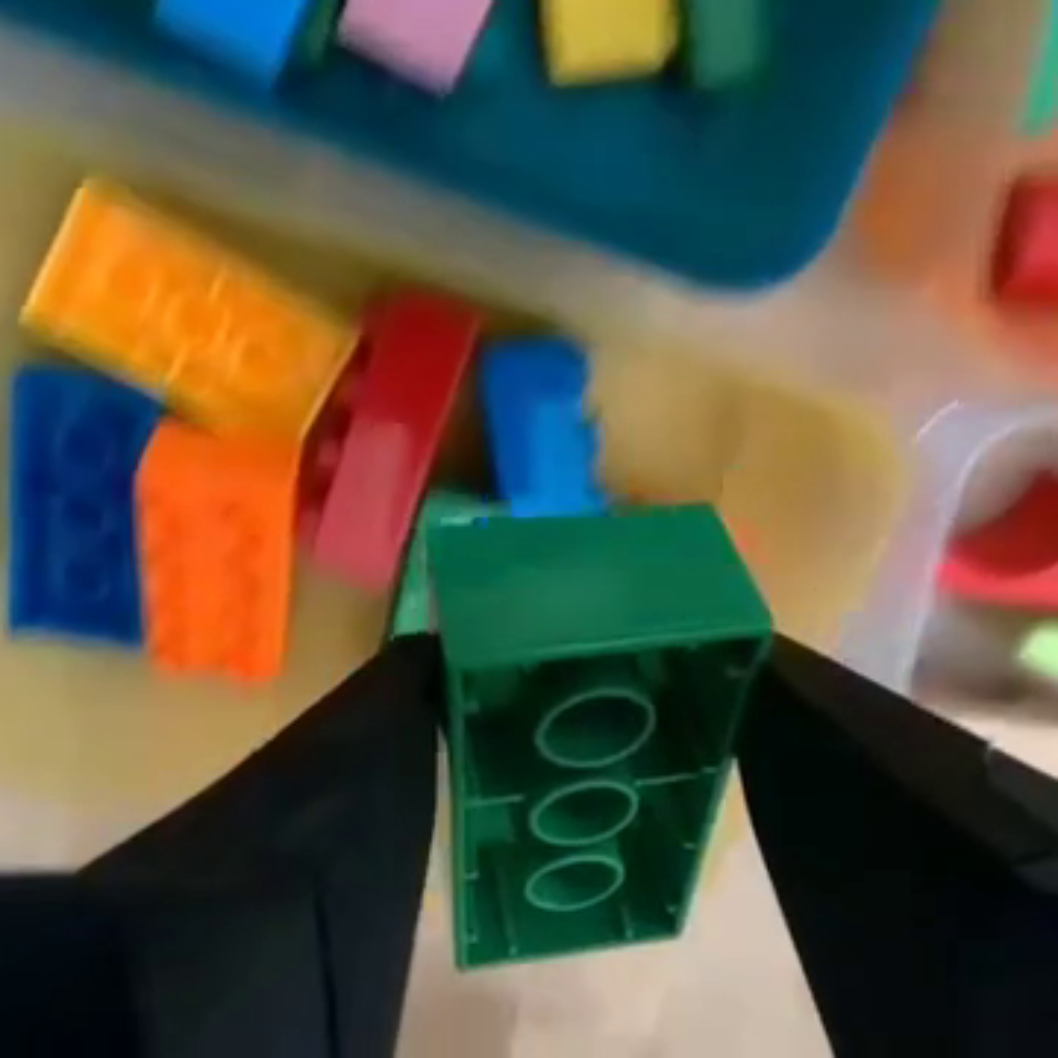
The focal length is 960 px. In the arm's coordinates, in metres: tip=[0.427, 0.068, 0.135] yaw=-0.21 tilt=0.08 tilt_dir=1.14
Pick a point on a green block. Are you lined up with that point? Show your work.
Green block: pixel (609, 627)
Spot straight below the gripper: (586, 696)
Offset right in the picture ≈ 0.000 m
Offset up in the picture ≈ 0.013 m
Picture right, in the arm's axes = (cos(yaw), sin(yaw)) = (cos(-0.21), sin(-0.21)) = (0.978, -0.208)
Picture up, in the arm's axes = (-sin(yaw), cos(yaw)) = (0.208, 0.978)
Move = offset right · picture right + offset up · picture up = 0.000 · (0.978, -0.208) + 0.013 · (0.208, 0.978) = (0.003, 0.013) m
New position = tip + move = (0.427, 0.068) + (0.003, 0.013) = (0.430, 0.081) m
Length of the move = √(0.003² + 0.013²) = 0.013 m
Lined up (within 0.02 m)? 0.013 < 0.02, so yes
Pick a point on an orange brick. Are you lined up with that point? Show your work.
Orange brick: pixel (151, 304)
Spot straight below the gripper: (586, 696)
Offset right in the picture ≈ -0.081 m
Offset up in the picture ≈ 0.038 m
Picture right, in the arm's axes = (cos(yaw), sin(yaw)) = (cos(-0.21), sin(-0.21)) = (0.978, -0.208)
Picture up, in the arm's axes = (-sin(yaw), cos(yaw)) = (0.208, 0.978)
Move = offset right · picture right + offset up · picture up = -0.081 · (0.978, -0.208) + 0.038 · (0.208, 0.978) = (-0.071, 0.054) m
New position = tip + move = (0.427, 0.068) + (-0.071, 0.054) = (0.356, 0.122) m
Length of the move = √((-0.071)² + 0.054²) = 0.089 m
Lined up (within 0.02 m)? 0.089 ≥ 0.02, so no
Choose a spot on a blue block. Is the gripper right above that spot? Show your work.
Blue block: pixel (86, 421)
Spot straight below the gripper: (586, 696)
Offset right in the picture ≈ -0.098 m
Offset up in the picture ≈ 0.013 m
Picture right, in the arm's axes = (cos(yaw), sin(yaw)) = (cos(-0.21), sin(-0.21)) = (0.978, -0.208)
Picture up, in the arm's axes = (-sin(yaw), cos(yaw)) = (0.208, 0.978)
Move = offset right · picture right + offset up · picture up = -0.098 · (0.978, -0.208) + 0.013 · (0.208, 0.978) = (-0.093, 0.033) m
New position = tip + move = (0.427, 0.068) + (-0.093, 0.033) = (0.334, 0.101) m
Length of the move = √((-0.093)² + 0.033²) = 0.099 m
Lined up (within 0.02 m)? 0.099 ≥ 0.02, so no
